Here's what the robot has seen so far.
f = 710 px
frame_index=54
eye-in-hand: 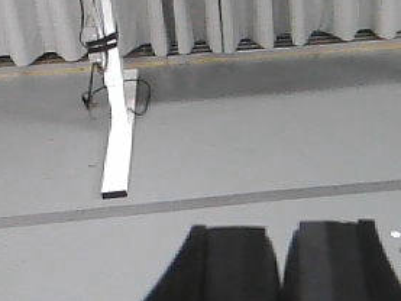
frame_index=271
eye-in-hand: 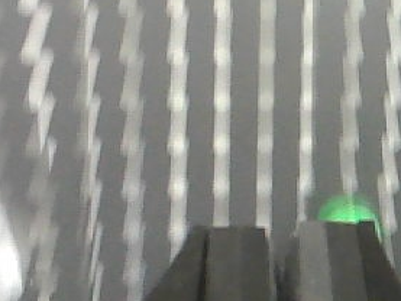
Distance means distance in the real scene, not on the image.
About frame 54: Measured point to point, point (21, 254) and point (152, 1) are 1.0 m apart.
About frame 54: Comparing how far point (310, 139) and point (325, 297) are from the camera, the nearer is point (325, 297).
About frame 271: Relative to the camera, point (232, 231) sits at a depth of 0.1 m.
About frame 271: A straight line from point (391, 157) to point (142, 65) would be 0.1 m long.
